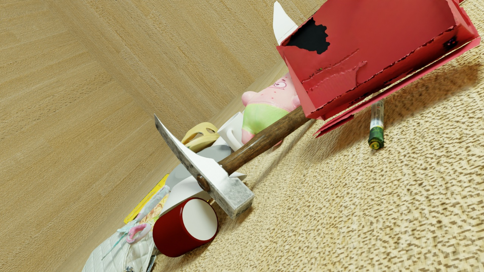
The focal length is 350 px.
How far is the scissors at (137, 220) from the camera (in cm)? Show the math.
Opposite edges: (169, 189), (102, 257)
Actual span parallel to the image plane ≈ 17.3 cm
Span in the image = √((169 − 102)² + (257 − 189)²) = 95 px
Depth = focal length × actual span ÷ span in the image = 350 × 17.3 ÷ 95 = 63.7 cm
